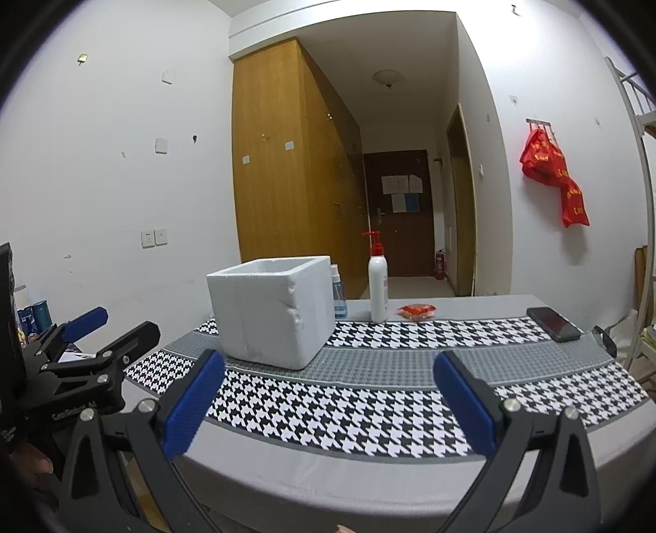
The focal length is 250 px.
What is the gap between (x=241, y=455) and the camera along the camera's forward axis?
0.217 m

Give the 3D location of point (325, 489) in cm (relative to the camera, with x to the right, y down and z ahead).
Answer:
(-0.3, 19.7, 17.3)

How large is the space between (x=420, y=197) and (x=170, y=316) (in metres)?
3.716

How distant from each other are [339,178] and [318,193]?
0.681 metres

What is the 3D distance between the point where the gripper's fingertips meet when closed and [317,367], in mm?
297

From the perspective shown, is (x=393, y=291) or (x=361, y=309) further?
(x=393, y=291)

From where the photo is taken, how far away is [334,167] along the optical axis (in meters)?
2.195

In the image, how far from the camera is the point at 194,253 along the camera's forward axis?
139.4 cm

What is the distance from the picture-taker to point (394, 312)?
0.602 meters

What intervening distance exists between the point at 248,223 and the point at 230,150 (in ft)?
1.998

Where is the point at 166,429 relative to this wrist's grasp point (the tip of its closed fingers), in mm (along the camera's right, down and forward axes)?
(-53, 12, -72)

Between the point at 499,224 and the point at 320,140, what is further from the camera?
the point at 320,140

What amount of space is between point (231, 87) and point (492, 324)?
2.293 metres

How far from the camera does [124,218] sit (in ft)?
2.950

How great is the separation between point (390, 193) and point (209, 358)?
161.36 inches

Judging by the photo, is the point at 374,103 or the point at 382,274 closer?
the point at 382,274

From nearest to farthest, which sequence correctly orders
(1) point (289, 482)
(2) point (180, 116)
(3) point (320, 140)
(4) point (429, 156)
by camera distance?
(1) point (289, 482) → (2) point (180, 116) → (3) point (320, 140) → (4) point (429, 156)

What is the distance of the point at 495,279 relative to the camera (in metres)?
1.498

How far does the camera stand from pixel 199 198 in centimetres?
140.7

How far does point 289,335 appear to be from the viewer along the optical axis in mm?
380

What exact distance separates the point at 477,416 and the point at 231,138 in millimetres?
2104

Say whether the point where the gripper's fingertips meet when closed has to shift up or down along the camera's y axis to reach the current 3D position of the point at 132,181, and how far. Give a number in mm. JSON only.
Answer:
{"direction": "up", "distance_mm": 529}

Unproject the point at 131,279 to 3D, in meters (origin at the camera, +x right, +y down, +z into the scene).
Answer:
(-0.970, 0.000, 0.958)

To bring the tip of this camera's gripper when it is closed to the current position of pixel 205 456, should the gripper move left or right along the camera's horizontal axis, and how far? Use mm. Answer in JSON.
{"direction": "left", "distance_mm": 142}

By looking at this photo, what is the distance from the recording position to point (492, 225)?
1.498 m

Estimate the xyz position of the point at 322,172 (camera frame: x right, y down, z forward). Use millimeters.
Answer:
(-48, -847, 1874)

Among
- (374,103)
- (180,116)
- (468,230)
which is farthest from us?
(374,103)
